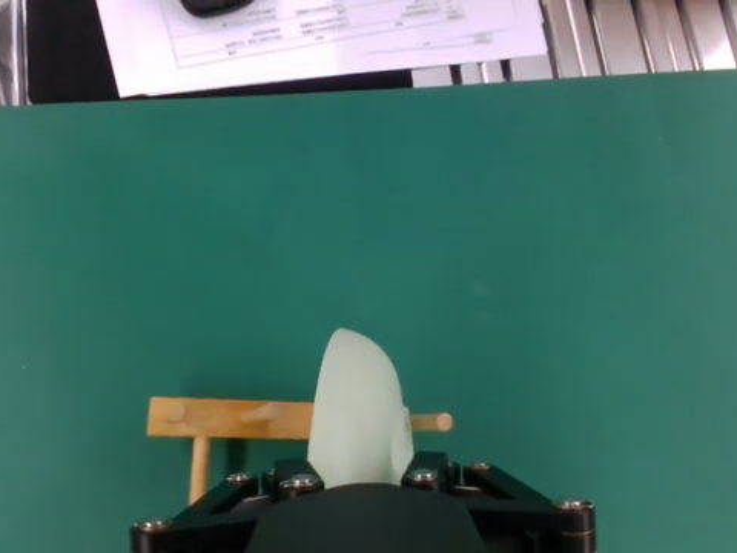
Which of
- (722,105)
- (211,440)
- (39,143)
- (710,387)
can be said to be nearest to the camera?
(211,440)

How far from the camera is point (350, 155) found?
1.574ft

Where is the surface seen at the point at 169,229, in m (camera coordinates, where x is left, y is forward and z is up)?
(0.128, 0.449, 0.030)

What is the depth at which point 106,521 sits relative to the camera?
0.405 m

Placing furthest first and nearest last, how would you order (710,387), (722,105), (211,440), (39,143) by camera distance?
1. (722,105)
2. (710,387)
3. (39,143)
4. (211,440)

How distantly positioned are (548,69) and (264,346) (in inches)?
11.62

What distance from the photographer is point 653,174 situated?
0.513 metres

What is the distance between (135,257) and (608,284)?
0.321 meters

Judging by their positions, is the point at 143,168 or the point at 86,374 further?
the point at 143,168

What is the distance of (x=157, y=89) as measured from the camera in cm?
46.9

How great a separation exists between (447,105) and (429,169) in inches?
2.04

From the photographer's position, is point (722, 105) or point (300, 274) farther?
point (722, 105)

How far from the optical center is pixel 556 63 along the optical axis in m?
0.528

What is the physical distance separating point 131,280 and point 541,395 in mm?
277

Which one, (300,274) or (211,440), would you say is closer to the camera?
(211,440)

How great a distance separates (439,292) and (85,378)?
0.231 m

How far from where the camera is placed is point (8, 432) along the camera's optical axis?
40.8 centimetres

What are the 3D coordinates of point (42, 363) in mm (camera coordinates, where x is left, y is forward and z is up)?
(196, 419, -52)

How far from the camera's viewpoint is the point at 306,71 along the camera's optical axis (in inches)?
19.32

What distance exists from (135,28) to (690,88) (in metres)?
0.409

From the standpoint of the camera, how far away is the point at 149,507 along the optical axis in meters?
0.410

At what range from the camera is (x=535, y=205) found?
19.42 inches

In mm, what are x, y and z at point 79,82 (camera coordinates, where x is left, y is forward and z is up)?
(191, 461, 128)
